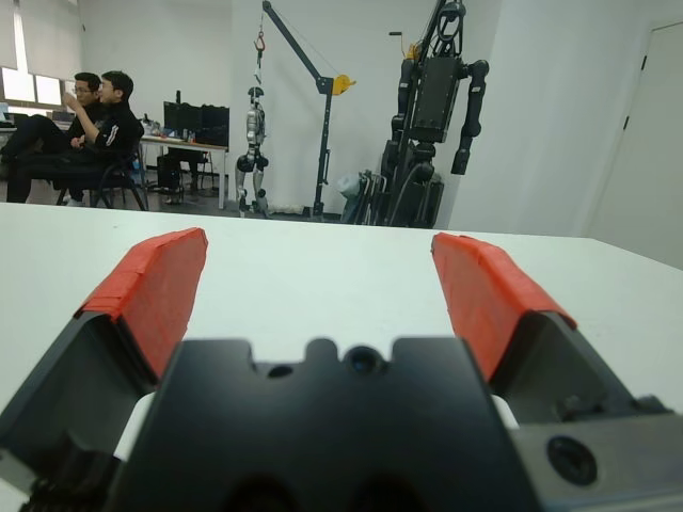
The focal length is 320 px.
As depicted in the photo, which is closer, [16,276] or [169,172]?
[16,276]

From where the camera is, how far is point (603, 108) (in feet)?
9.53

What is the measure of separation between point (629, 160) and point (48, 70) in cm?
635.3

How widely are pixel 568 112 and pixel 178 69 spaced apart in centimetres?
430.7

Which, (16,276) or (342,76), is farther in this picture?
(342,76)

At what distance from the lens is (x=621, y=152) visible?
2.92 meters

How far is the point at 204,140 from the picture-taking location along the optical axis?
12.843 feet

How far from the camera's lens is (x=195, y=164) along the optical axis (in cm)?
428.3

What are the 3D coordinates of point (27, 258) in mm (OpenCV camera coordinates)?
(-342, -11, 369)

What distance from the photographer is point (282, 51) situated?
3227 mm

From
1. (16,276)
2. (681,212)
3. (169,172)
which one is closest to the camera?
(16,276)

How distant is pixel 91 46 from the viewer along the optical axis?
388.0 cm

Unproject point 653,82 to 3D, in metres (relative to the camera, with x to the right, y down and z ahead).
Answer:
(2.861, -1.597, 2.616)

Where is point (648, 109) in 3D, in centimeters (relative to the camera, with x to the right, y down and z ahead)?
(284.0, -138.0, 267.1)

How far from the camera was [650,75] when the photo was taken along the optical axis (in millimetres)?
2639

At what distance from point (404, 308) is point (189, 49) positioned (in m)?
4.76

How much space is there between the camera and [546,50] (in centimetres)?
276.5

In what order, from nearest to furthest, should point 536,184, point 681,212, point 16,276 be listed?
point 16,276
point 681,212
point 536,184

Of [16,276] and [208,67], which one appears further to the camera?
[208,67]

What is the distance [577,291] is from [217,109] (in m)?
4.17

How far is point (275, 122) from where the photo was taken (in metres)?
3.48

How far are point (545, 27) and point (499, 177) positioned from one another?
1285mm

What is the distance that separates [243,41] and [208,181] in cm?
188.5
